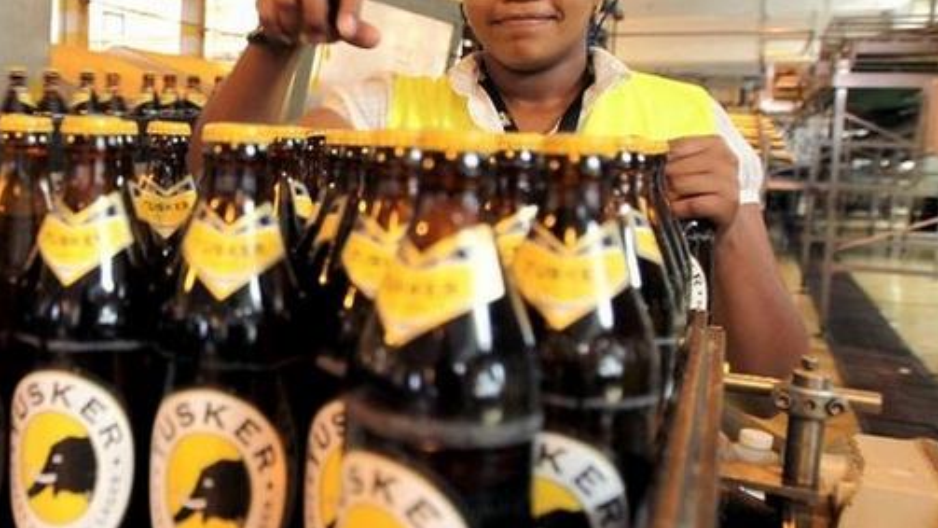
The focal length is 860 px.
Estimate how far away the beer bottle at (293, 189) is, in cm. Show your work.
Edge pixels: (286, 126), (296, 253)
Actual size ≈ 12.3 cm
Apparent size = √((296 − 286)² + (253 − 126)²) = 127 px
Depth = focal length × actual size ÷ apparent size = 860 × 12.3 ÷ 127 = 83.3 cm
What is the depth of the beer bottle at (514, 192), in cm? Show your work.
Edge pixels: (516, 133), (511, 264)
Actual size ≈ 9.6 cm
Apparent size = √((516 − 511)² + (264 − 133)²) = 131 px
Depth = focal length × actual size ÷ apparent size = 860 × 9.6 ÷ 131 = 63.0 cm
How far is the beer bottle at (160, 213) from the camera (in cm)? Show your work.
Edge pixels: (153, 119), (165, 288)
Actual size ≈ 16.7 cm
Apparent size = √((165 − 153)² + (288 − 119)²) = 169 px
Depth = focal length × actual size ÷ apparent size = 860 × 16.7 ÷ 169 = 85.0 cm
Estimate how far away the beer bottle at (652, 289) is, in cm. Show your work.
Edge pixels: (627, 142), (672, 399)
Actual size ≈ 22.9 cm
Apparent size = √((672 − 627)² + (399 − 142)²) = 261 px
Depth = focal length × actual size ÷ apparent size = 860 × 22.9 ÷ 261 = 75.5 cm
